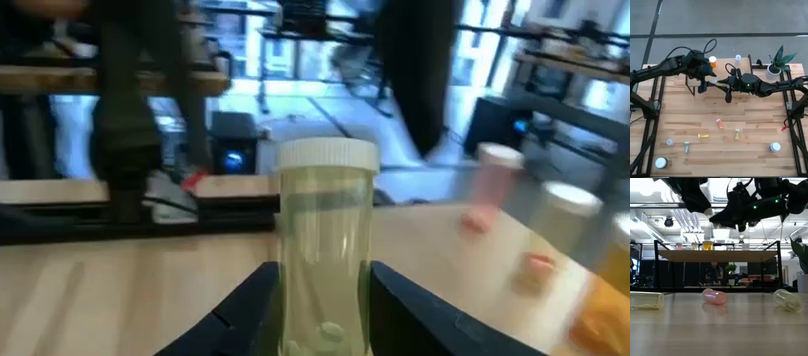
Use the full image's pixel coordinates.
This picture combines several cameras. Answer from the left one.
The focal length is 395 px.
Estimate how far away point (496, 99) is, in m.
3.077
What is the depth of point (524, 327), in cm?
21.1
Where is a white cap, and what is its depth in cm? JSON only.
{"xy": [328, 154], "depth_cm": 9.7}
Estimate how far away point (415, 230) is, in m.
0.292
